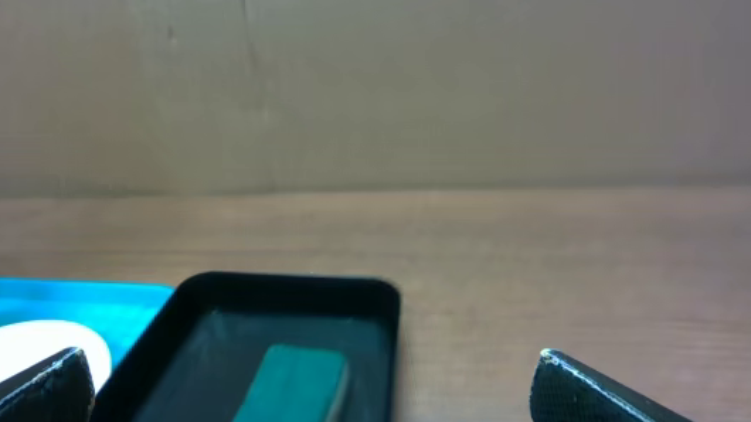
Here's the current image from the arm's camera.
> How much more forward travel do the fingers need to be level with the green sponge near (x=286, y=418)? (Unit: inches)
about 4.8 inches
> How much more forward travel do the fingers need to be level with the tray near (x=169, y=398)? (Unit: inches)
about 6.6 inches
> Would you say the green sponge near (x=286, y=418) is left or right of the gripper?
left
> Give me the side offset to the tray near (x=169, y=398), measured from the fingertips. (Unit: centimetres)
10.1 centimetres left
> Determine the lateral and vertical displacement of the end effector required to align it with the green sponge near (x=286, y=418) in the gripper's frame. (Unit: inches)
0.5 inches left / 6.1 inches down
